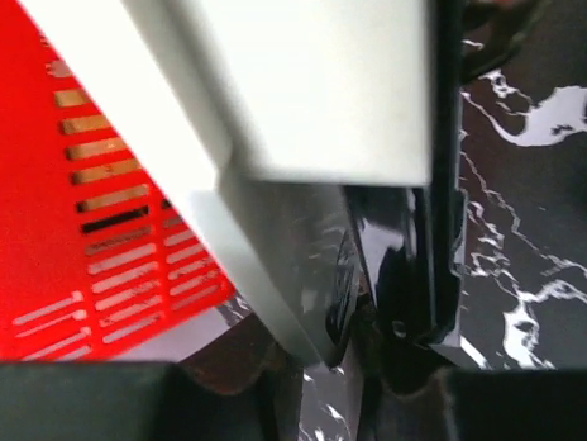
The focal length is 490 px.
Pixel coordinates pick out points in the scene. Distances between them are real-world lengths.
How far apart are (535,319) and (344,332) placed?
9.6 cm

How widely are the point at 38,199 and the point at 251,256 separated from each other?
0.797ft

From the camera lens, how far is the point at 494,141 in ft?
0.54

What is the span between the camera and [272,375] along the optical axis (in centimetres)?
7.5

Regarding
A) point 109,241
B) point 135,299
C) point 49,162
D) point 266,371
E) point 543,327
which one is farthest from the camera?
point 135,299

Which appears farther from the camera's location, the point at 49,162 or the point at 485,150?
the point at 49,162

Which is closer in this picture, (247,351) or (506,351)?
(247,351)

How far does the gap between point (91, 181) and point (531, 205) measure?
9.16 inches

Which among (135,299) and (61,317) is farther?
(135,299)

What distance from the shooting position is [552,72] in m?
0.14

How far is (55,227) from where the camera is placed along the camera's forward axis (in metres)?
0.29

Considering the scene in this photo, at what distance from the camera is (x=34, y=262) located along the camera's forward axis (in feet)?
0.95

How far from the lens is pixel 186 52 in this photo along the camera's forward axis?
51 mm

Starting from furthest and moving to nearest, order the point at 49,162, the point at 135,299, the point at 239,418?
1. the point at 135,299
2. the point at 49,162
3. the point at 239,418

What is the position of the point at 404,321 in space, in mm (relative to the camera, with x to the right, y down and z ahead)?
(23, 21, 100)

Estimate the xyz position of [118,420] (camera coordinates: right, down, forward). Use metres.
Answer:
(-0.011, 0.013, 0.033)

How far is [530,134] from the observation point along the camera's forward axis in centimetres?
15.3

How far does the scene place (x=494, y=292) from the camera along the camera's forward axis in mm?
182

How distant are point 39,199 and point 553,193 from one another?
0.25 meters

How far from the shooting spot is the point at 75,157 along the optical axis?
275 mm

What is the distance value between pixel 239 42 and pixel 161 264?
307mm

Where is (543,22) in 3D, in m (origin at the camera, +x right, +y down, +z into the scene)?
(0.074, -0.059, 0.140)

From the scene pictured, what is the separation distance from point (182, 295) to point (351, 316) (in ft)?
0.92
